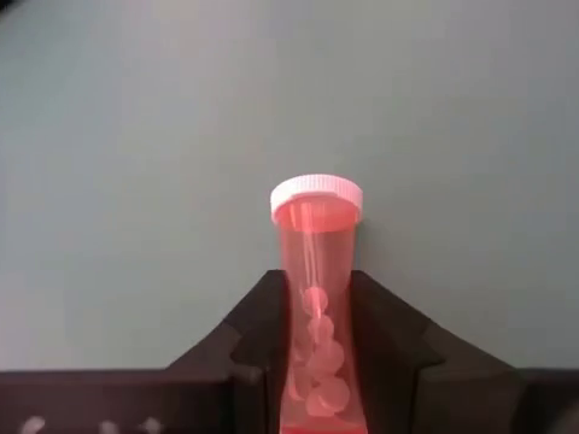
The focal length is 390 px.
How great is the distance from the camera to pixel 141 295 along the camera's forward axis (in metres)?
0.13

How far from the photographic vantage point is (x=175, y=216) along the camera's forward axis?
13.6 cm

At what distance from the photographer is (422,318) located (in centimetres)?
7.6

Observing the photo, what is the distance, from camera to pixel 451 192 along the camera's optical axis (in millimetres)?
117

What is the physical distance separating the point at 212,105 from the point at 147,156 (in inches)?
1.26

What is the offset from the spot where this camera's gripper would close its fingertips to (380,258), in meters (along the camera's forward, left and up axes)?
(0.005, -0.019, 0.008)

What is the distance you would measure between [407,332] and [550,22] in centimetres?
12.5

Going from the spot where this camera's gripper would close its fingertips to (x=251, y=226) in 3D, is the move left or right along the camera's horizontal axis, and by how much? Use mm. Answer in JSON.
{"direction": "left", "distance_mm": 20}

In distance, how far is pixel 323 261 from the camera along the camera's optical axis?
105 mm

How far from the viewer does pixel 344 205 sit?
4.38 inches

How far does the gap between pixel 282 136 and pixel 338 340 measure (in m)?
0.07

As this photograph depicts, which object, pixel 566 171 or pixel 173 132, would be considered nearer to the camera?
pixel 566 171

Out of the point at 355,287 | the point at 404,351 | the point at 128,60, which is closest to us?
the point at 404,351

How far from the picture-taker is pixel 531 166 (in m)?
0.12

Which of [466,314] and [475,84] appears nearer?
[466,314]

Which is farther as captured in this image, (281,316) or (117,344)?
(117,344)

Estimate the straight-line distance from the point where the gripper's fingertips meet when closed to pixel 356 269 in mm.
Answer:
14

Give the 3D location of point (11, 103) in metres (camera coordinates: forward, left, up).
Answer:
(0.184, 0.134, 0.055)

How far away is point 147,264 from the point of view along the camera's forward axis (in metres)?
0.13

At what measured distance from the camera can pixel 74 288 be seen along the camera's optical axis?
0.440 ft

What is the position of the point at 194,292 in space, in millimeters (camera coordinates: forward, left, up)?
(123, 30, -24)

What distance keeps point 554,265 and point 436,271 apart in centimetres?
2.9

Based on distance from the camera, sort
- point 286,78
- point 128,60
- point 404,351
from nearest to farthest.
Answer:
point 404,351
point 286,78
point 128,60

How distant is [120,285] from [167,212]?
0.03 meters

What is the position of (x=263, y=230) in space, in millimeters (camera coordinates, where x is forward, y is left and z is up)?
(126, 8, -4)

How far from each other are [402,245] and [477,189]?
0.090ft

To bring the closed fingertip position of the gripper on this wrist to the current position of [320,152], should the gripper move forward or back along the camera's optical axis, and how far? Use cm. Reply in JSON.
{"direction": "forward", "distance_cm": 2.3}
